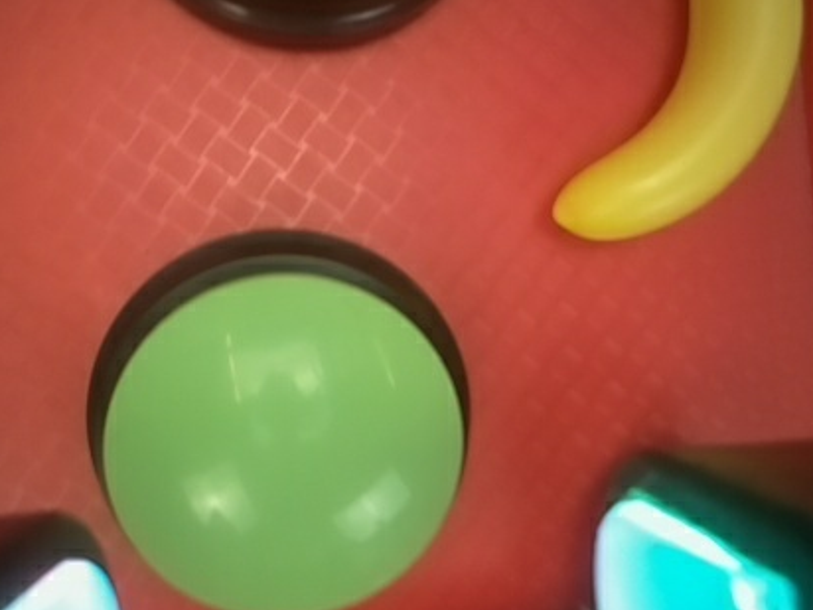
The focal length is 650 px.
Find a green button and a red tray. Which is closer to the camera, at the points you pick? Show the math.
Green button: pixel (285, 429), depth ~ 12.2 cm
Red tray: pixel (8, 129), depth ~ 14.4 cm
Depths: 12.2 < 14.4
Closer: green button
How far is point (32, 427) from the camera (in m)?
0.153
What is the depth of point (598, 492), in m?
0.176
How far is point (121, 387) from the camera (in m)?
0.118
